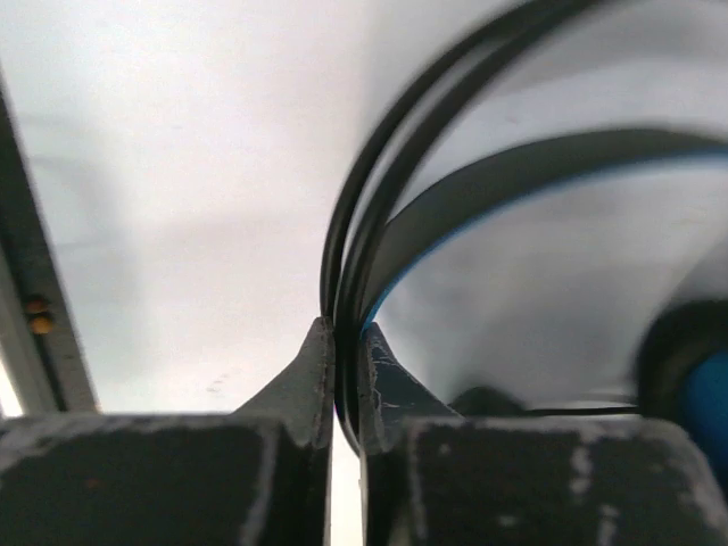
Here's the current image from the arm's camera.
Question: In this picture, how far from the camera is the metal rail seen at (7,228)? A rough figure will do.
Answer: 6 inches

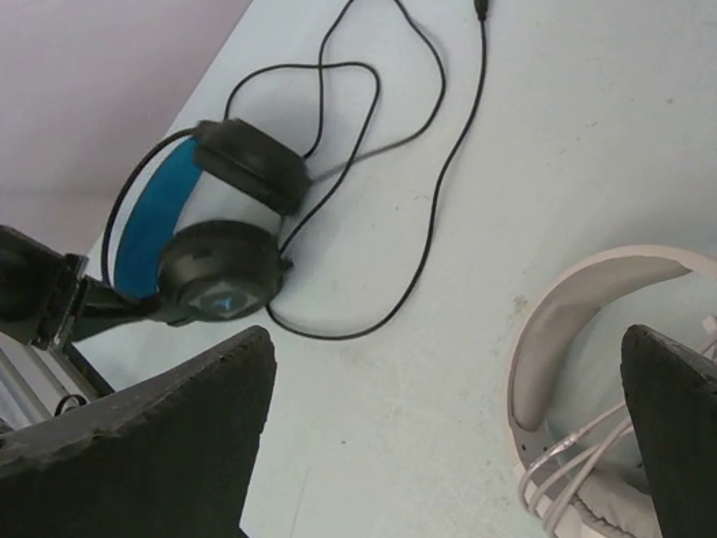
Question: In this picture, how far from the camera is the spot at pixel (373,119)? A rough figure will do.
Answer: 22 inches

